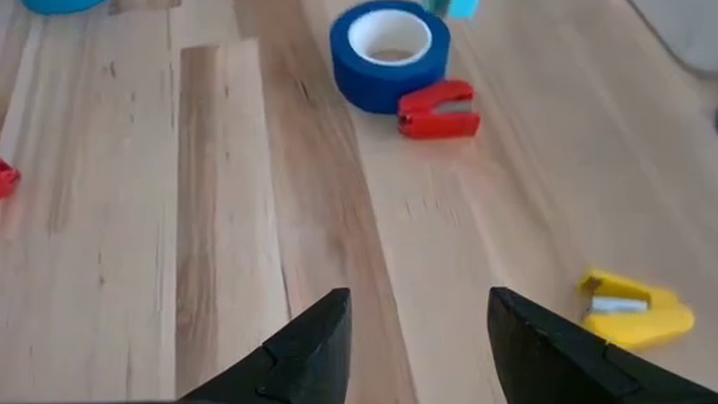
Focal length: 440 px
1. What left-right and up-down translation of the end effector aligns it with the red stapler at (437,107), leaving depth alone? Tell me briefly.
14 millimetres right and 35 millimetres up.
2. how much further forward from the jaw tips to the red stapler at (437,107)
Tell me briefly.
Estimated 126 millimetres.
